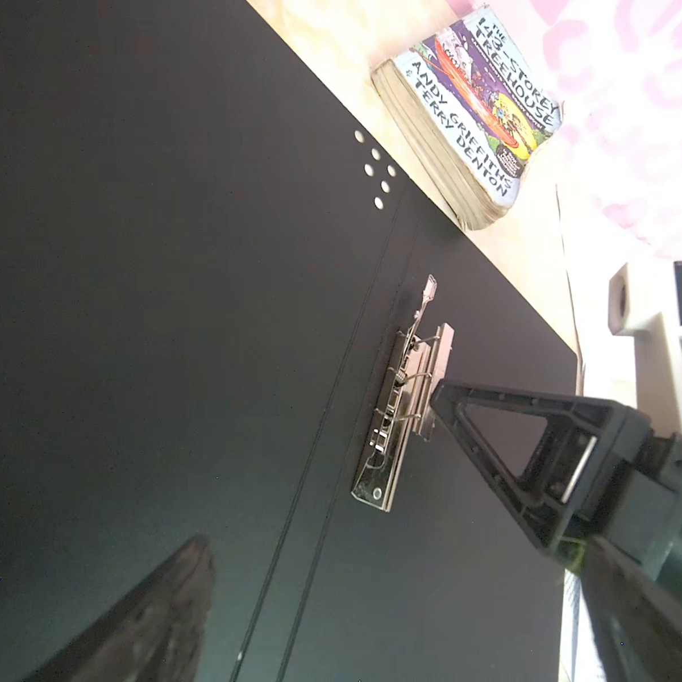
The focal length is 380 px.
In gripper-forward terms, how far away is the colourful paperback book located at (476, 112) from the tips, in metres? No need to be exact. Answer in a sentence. Only counting the approach direction, the colourful paperback book located at (476, 112) is forward of the fingertip plane by 0.29 metres.
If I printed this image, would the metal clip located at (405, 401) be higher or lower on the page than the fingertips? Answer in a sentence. The metal clip located at (405, 401) is higher in the image.
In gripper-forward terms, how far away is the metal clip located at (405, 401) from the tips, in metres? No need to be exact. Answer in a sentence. Only counting the approach direction, the metal clip located at (405, 401) is forward of the fingertip plane by 0.13 metres.
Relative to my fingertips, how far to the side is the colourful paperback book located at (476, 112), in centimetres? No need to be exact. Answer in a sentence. Compared with the fingertips, the colourful paperback book located at (476, 112) sits off to the side by 7 centimetres to the right.
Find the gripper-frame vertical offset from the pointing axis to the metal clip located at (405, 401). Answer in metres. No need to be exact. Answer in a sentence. In gripper coordinates, the vertical correction needed to align with the metal clip located at (405, 401) is 0.05 metres down.
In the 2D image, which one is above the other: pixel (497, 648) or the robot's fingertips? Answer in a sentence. The robot's fingertips appear above pixel (497, 648) in the 2D image.
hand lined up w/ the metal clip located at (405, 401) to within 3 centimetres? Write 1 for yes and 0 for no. 0
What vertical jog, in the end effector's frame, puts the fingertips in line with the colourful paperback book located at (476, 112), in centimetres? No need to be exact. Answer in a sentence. The up/down move of the end effector in its own frame that lines it up with the colourful paperback book located at (476, 112) is 10 centimetres up.
